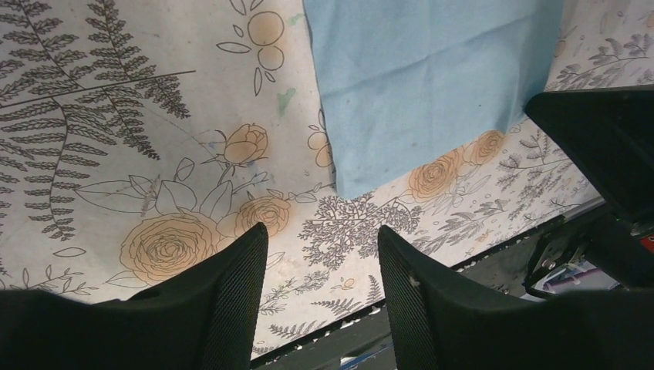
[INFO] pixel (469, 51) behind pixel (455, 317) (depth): 3.8 in
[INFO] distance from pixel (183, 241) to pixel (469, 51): 6.3 in
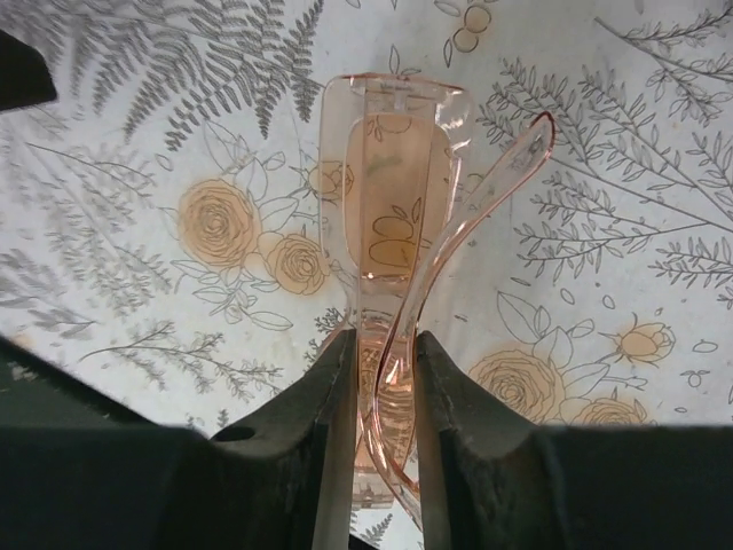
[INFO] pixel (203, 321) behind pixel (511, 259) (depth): 1.7 in
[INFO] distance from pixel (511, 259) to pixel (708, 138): 3.1 in
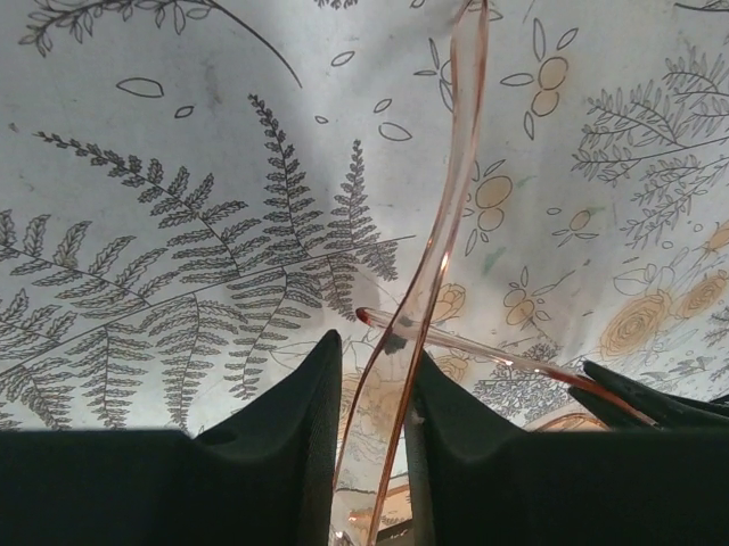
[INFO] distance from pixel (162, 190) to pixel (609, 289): 7.0 in
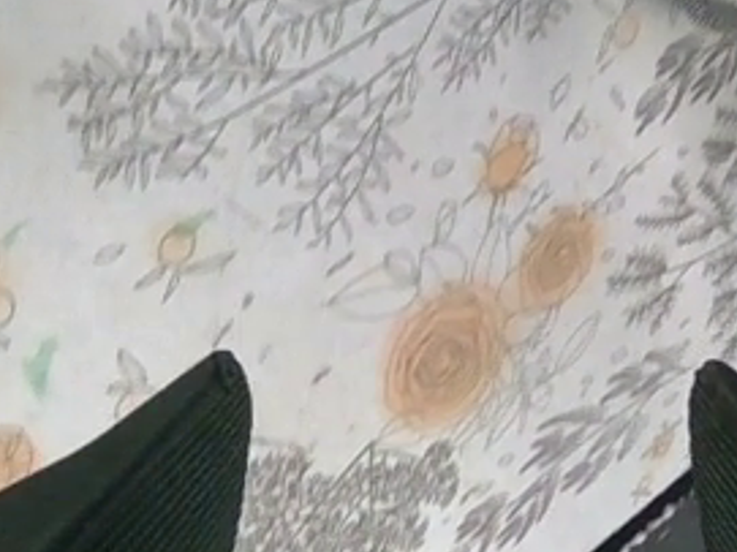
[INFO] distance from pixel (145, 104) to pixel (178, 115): 0.3 in
